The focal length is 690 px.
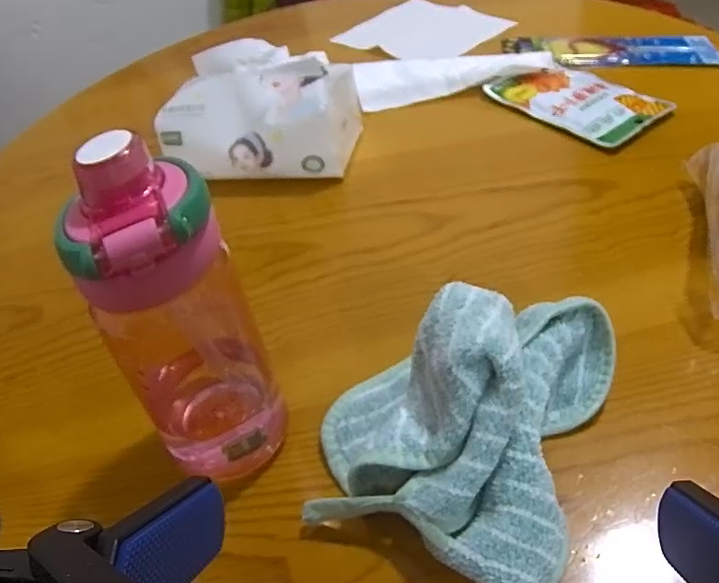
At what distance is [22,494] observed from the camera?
412 millimetres

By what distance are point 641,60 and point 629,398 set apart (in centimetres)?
52.2

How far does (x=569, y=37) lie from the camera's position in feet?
2.65

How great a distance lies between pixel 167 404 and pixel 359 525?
0.12m

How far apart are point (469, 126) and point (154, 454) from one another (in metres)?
0.44

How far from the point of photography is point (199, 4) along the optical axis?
2032 mm

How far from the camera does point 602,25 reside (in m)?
0.84

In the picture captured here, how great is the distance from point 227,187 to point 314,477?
1.124 ft

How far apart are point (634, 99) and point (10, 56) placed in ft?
6.63

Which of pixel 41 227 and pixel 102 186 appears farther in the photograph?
pixel 41 227

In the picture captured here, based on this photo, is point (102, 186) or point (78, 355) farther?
point (78, 355)

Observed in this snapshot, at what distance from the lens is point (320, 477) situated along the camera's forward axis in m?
0.39

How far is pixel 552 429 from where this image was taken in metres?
0.38

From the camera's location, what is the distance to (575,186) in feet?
1.88

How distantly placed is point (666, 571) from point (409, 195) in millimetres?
380

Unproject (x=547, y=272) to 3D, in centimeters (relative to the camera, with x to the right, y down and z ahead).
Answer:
(13.8, -1.5, 49.3)

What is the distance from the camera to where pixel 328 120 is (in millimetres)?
586

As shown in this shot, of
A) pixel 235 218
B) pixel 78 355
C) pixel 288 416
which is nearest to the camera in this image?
pixel 288 416

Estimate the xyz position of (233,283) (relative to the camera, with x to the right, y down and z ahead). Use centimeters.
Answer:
(-6.4, -0.4, 34.2)

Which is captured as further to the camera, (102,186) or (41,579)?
(102,186)

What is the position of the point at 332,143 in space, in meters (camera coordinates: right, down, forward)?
(-0.025, -0.132, 0.602)

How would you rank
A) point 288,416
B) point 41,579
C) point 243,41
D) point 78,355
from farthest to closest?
point 243,41, point 78,355, point 288,416, point 41,579

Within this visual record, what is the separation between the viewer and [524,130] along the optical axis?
0.65 metres
